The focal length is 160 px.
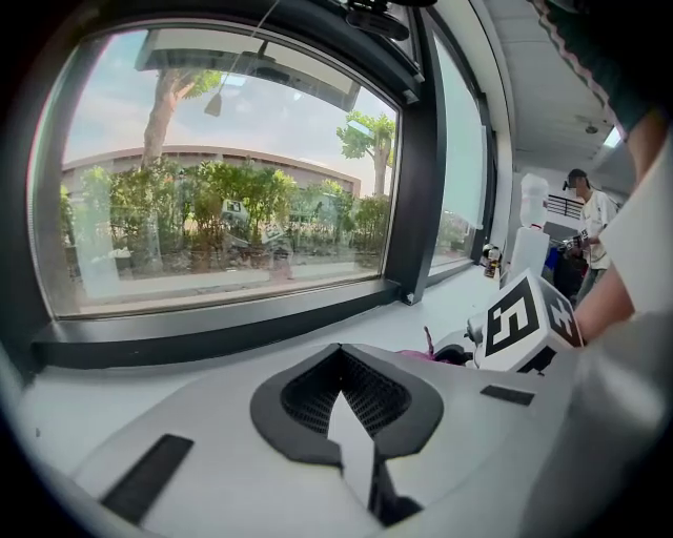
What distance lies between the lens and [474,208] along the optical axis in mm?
1173

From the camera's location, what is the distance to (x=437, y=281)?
26.63 inches

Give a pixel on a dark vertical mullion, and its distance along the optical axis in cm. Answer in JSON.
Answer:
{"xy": [415, 158], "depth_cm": 36.6}

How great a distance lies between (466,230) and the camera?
109.6 centimetres

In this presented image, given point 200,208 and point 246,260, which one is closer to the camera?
point 200,208

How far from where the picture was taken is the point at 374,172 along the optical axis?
39.6 cm

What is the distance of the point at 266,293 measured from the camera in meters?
0.31

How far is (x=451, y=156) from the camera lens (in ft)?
2.12

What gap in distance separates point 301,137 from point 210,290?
34.7cm

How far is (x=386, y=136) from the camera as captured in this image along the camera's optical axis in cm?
37.9

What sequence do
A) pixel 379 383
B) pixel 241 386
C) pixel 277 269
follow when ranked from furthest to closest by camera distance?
pixel 277 269 → pixel 241 386 → pixel 379 383

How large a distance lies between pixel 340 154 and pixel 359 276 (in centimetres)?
32.7

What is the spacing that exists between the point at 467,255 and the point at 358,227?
5.030 ft

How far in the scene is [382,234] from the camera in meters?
0.48

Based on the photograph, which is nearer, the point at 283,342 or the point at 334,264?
the point at 283,342

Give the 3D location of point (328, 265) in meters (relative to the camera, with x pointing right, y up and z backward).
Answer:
(-0.022, 0.002, -0.393)

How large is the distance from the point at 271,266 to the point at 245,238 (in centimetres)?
7.7

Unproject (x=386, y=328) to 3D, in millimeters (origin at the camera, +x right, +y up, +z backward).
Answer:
(108, -138, -330)
